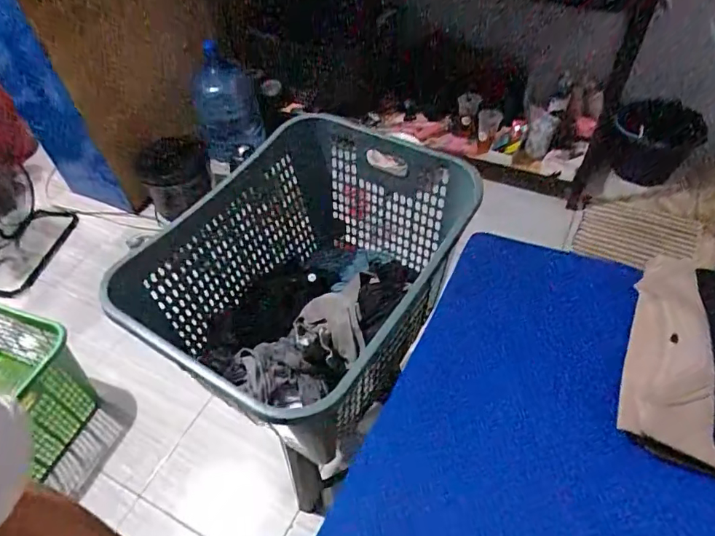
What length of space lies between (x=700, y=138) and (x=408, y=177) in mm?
1340

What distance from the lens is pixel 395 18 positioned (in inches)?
59.45

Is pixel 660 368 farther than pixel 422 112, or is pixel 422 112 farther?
pixel 422 112

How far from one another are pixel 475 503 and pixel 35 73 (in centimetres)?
194.4

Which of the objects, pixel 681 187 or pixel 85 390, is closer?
pixel 85 390

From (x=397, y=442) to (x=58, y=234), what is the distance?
1.796m

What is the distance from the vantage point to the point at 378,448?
26.89 inches

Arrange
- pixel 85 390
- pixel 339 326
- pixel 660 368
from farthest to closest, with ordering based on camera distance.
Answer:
pixel 85 390
pixel 339 326
pixel 660 368

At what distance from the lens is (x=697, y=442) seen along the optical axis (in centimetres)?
54.0

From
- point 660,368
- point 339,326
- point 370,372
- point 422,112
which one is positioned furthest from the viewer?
point 422,112

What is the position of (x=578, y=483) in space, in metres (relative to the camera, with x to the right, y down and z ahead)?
(0.285, 0.279, 0.632)

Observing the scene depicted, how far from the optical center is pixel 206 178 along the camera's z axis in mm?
1810

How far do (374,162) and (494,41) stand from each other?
100.0cm

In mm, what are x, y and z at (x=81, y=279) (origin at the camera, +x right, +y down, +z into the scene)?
(-1009, 41, 1791)

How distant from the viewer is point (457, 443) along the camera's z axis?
2.202 feet

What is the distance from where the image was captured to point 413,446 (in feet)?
2.212

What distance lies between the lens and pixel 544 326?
68.6 cm

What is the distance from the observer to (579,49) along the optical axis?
1689mm

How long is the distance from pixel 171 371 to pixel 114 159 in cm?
94.1

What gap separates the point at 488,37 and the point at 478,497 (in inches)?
60.45

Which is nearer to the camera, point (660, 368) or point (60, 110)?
point (660, 368)

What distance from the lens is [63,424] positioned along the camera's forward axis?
4.542ft

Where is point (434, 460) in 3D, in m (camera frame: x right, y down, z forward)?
(0.106, 0.265, 0.672)
